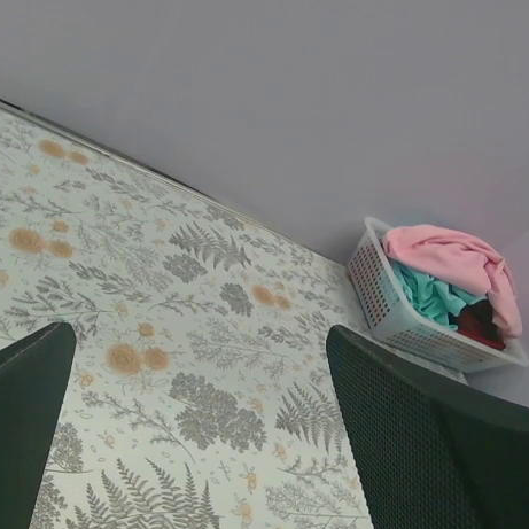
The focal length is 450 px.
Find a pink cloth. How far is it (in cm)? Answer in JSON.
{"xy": [456, 257], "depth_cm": 76.1}
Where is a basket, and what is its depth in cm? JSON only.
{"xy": [397, 324], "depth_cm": 74.0}
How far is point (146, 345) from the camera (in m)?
0.519
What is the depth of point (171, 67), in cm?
67.6
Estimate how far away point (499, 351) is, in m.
0.793
